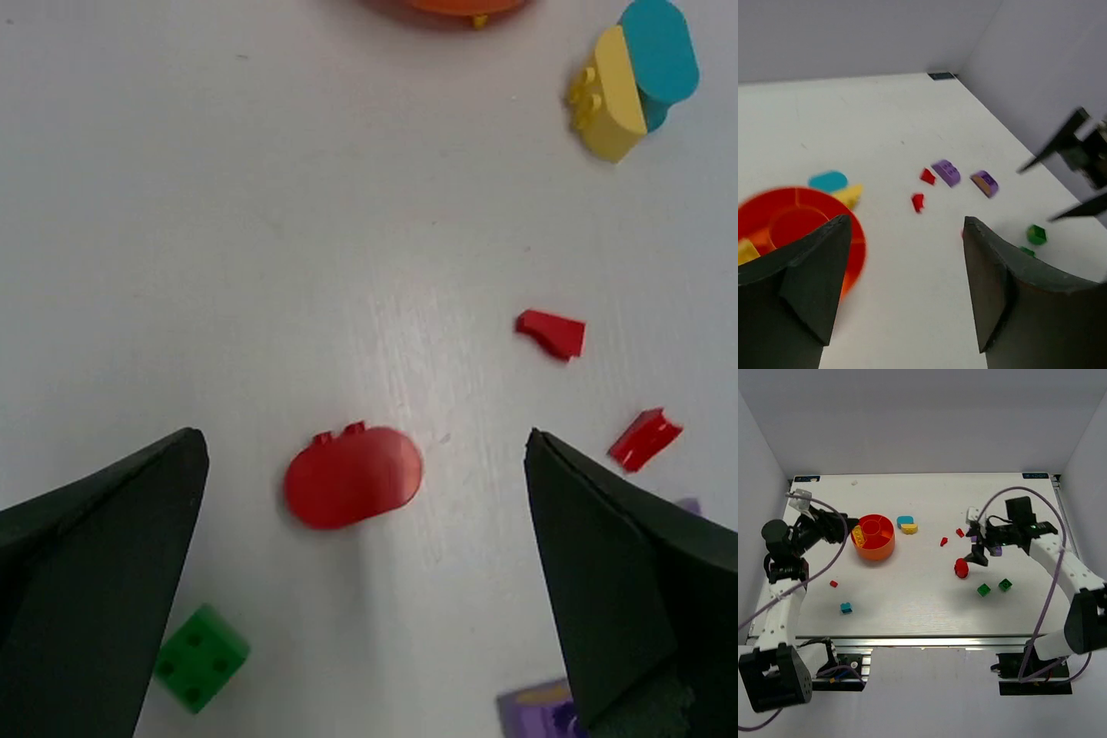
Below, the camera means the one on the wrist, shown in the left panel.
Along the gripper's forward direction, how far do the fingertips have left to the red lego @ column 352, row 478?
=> ~5.4cm
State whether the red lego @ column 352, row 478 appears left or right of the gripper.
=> left
